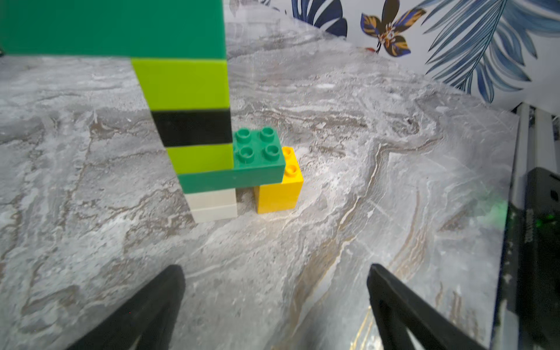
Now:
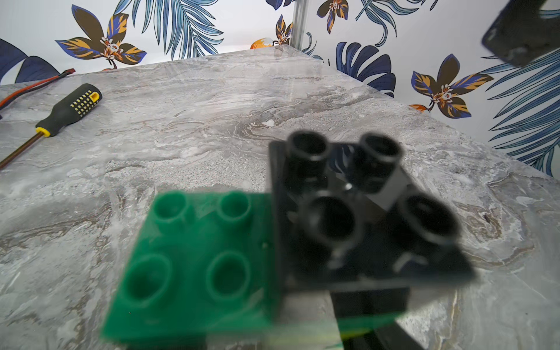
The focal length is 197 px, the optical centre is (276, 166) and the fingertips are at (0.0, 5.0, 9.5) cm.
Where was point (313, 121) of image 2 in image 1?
[263, 57]
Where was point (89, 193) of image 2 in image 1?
[17, 118]
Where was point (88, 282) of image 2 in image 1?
[22, 184]
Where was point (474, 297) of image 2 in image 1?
[389, 171]
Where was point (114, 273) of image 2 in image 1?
[51, 176]
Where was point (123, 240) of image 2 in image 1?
[60, 152]
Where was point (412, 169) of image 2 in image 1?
[352, 91]
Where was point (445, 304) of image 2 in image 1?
[365, 176]
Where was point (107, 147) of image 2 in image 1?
[36, 80]
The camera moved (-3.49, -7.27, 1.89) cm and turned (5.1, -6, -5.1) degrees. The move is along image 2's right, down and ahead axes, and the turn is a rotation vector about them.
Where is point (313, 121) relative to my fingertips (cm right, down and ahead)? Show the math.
Match in image 1: (263, 57)
Lens distortion: small, but non-square pixels can throw off triangulation
Depth by eye ~ 32.7 cm
Right of the camera ~ 6.1 cm
Down from the camera ~ -7.1 cm
From the fingertips = (right, down, depth) - fingertips = (6.1, -7.1, 32.7) - (0.0, 5.0, 9.5) = (6.1, -12.1, 23.2) cm
Is that point where the fingertips would close? no
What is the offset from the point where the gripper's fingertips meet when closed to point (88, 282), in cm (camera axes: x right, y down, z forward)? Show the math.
Match in image 1: (22, 184)
Lens distortion: small
Without the rotation = (22, 184) rotated by (-5.1, 6, 5.1) degrees = (68, 179)
Parallax in y = 179 - 282 = -103 px
Pixels from centre = 179 - 166 = 13 px
Depth = (focal length * move down - pixels from centre * move ahead) / parallax = (197 * (-7.27) - 13 * 1.89) / (-103) = (-1432.19 - 24.57) / (-103) = -1456.76 / (-103) = 14.1 cm
Right of the camera ~ -13.5 cm
Down from the camera ~ 7.8 cm
From the fingertips = (right, down, depth) - fingertips = (-13.5, 7.8, 14.1) - (0.0, 5.0, 9.5) = (-13.5, 2.8, 4.6) cm
Is that point where the fingertips would close? no
